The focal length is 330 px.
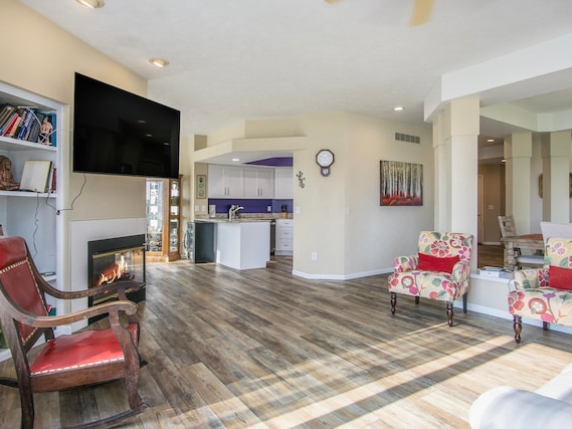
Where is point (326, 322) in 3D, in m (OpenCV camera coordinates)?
(0.42, 1.11, 3.41)

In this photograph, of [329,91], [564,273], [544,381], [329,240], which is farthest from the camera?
[329,240]

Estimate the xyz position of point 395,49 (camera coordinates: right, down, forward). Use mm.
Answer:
(1093, -1643, 3292)

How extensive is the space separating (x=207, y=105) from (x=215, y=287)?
280cm

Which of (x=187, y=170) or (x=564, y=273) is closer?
(x=564, y=273)

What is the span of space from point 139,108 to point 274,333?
2.59 meters

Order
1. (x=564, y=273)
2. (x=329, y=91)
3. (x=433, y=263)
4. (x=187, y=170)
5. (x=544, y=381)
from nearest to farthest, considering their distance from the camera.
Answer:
(x=544, y=381) → (x=564, y=273) → (x=433, y=263) → (x=329, y=91) → (x=187, y=170)

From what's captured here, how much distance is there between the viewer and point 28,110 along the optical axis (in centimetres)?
276

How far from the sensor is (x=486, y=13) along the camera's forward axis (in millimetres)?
2673

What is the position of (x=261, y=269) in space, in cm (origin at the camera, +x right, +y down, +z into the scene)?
(-45, 104, 617)

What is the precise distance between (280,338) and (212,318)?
89 centimetres

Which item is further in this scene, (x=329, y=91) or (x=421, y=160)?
(x=421, y=160)

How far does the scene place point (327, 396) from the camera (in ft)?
6.79

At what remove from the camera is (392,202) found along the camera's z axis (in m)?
5.82

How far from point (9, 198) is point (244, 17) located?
2.63 meters

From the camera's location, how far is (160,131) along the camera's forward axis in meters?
3.57

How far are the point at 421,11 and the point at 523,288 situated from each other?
248cm

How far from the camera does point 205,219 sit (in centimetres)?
709

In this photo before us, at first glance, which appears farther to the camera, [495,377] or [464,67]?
[464,67]

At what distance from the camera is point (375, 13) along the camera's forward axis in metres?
2.68

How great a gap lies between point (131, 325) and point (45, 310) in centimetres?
55

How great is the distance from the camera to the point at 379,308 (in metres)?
3.84

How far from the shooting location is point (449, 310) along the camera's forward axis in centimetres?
330
